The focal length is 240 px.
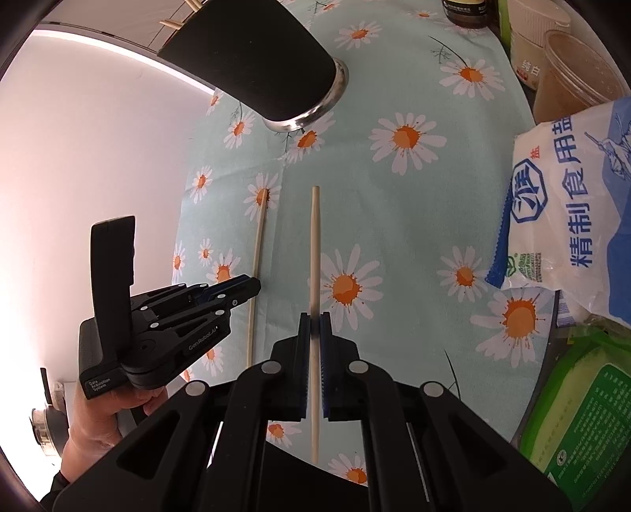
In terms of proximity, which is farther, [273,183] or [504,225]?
[273,183]

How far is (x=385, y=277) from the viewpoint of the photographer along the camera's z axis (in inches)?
6.72

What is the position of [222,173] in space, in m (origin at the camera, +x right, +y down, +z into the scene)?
(-0.122, -0.119, 0.295)

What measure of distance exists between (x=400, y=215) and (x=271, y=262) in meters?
0.127

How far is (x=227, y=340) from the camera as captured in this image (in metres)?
0.262

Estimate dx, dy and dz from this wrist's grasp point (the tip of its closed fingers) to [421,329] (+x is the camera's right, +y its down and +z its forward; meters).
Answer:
(0.074, 0.011, 0.023)

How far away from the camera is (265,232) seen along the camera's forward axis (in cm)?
24.0

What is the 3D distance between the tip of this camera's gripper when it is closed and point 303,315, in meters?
0.017

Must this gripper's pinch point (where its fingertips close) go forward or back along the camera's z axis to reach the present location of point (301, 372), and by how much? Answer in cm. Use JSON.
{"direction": "back", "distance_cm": 5.1}

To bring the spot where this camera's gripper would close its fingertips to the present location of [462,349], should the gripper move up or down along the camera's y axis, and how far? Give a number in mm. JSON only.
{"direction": "down", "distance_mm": 24}

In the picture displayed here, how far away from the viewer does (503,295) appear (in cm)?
12.2

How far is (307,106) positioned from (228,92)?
3.21 inches

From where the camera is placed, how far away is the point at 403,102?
16.7cm

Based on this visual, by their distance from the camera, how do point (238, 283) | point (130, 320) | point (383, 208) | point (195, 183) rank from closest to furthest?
1. point (130, 320)
2. point (383, 208)
3. point (238, 283)
4. point (195, 183)

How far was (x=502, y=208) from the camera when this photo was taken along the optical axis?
12.5 cm

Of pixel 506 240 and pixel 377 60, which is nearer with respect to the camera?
pixel 506 240

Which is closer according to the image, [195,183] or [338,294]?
[338,294]

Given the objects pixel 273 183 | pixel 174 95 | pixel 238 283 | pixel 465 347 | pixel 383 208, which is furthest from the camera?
pixel 174 95

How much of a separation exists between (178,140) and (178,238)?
1336 millimetres

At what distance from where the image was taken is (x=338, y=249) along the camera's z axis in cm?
19.4

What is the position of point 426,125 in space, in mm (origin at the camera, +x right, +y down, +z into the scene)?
(91, -109, 156)

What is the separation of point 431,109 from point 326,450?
12.61 inches

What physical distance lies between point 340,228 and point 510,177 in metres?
0.142

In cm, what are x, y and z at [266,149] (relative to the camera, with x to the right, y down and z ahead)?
(-5.3, -12.7, 25.2)

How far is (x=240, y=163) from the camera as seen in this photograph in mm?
275

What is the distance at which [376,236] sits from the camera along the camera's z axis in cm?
17.7

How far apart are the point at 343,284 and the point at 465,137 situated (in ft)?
0.504
